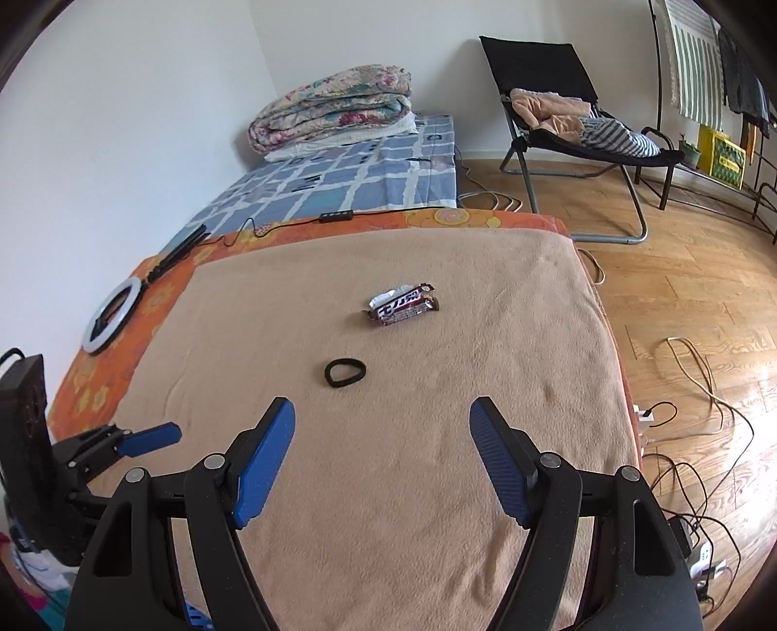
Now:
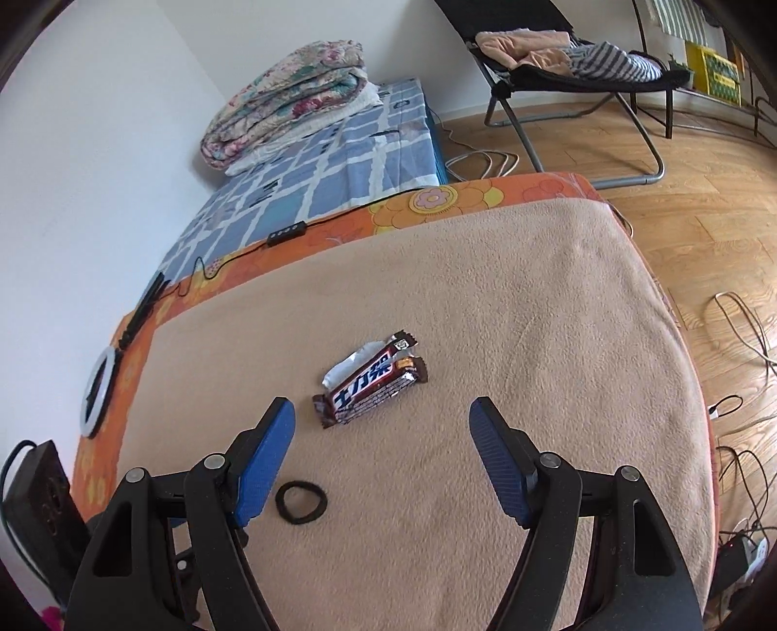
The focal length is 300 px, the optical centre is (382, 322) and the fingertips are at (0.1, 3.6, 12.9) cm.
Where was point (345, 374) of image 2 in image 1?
[387, 299]
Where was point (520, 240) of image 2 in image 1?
[505, 247]
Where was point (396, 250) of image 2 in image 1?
[425, 238]
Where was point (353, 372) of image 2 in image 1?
[393, 298]
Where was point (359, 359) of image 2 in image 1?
[397, 293]
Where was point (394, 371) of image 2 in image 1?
[420, 298]
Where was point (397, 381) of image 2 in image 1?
[421, 305]
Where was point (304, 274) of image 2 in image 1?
[355, 243]
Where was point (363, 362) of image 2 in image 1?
[399, 294]
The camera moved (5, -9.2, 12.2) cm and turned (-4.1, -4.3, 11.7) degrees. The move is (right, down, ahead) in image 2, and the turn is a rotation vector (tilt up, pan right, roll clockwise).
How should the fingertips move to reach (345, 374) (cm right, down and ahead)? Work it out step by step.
Same point in image 1: (387, 299)
Lens distortion: small
Corrected for the turn = (387, 299) rotated by (4.1, 4.3, -11.7) degrees = (403, 274)
Disparity in y = 274 - 374 = -100 px
Pixels from centre = 274 - 322 = -48 px
Depth = (focal length * move down - pixels from centre * move ahead) / disparity = (300 * (-9.2) - (-48) * 12.2) / (-100) = (-2760 - (-585.6)) / (-100) = -2174.4 / (-100) = 21.7 cm
Right of the camera = (x - centre x) * depth / focal length = (345 - 382) * 21.7 / 300 = -2.7 cm
Down from the camera = (y - centre y) * depth / focal length = (374 - 322) * 21.7 / 300 = 3.8 cm
Offset = (right, down, depth) - fingertips = (-2.7, 3.8, 21.7) - (0.1, 3.6, 12.9) = (-2.8, 0.2, 8.8) cm
Between the fingers? no
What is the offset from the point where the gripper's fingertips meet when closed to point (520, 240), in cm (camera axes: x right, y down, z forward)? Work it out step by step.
Same point in image 1: (505, 247)
Lens distortion: too large to triangulate
Depth by eye ~ 23.6 cm
Right of the camera ~ 12.1 cm
Down from the camera ~ -7.3 cm
Offset = (right, down, depth) - fingertips = (12.1, -7.3, 23.6) - (0.1, 3.6, 12.9) = (12.0, -10.9, 10.7) cm
Between the fingers? no
